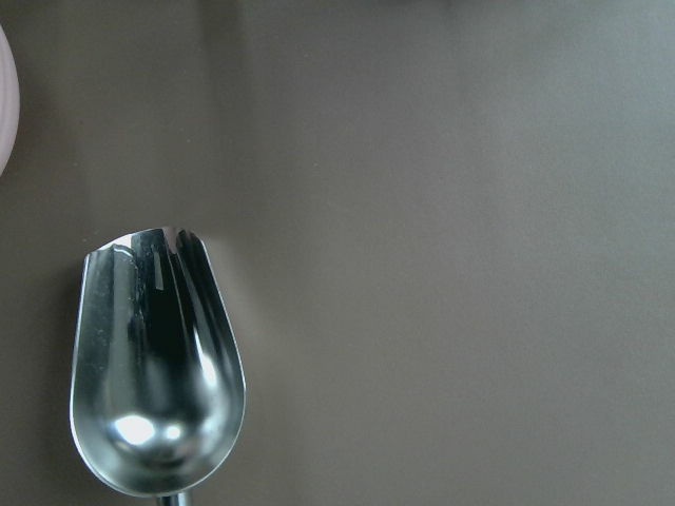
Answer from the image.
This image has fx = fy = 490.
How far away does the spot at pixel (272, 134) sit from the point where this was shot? approximately 30cm
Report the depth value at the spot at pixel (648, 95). approximately 30cm
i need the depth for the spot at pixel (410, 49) approximately 30cm
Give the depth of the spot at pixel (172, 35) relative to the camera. approximately 30cm
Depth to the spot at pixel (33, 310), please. approximately 30cm
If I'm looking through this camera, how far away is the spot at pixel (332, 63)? approximately 30cm
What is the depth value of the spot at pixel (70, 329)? approximately 30cm
